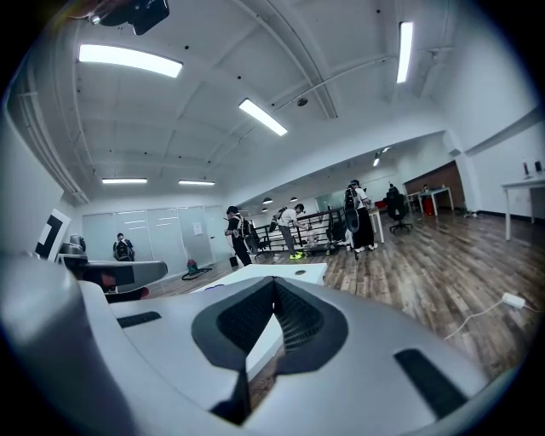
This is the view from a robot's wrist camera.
In this picture, how far from the camera is the spot at pixel <370, 253>? Round it. Don't use digits.
two hundred six centimetres
Please tell me the depth of the spot at pixel <162, 255> as seen from the camera. Round it. Don't use digits.
three hundred seventeen centimetres
Camera-to-spot at pixel <214, 153> range? Round it. Don't use digits.
three hundred seventy centimetres
Camera-to-spot at pixel <266, 183> range? Round it. Don't use digits.
four hundred ten centimetres
